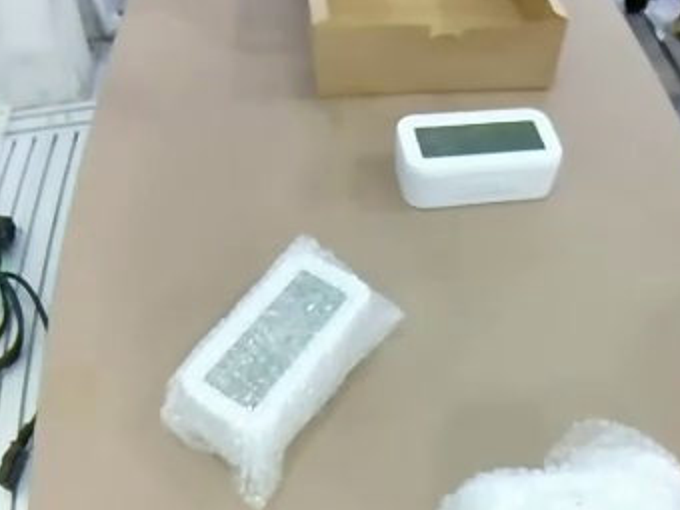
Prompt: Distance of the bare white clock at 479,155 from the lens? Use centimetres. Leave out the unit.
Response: 59.4

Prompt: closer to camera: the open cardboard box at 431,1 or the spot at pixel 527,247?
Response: spot at pixel 527,247

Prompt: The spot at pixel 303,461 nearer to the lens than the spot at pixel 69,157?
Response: Yes.

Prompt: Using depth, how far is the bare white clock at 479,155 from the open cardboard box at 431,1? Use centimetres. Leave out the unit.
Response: 31.1

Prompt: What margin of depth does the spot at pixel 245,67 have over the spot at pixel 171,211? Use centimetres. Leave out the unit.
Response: 12.4

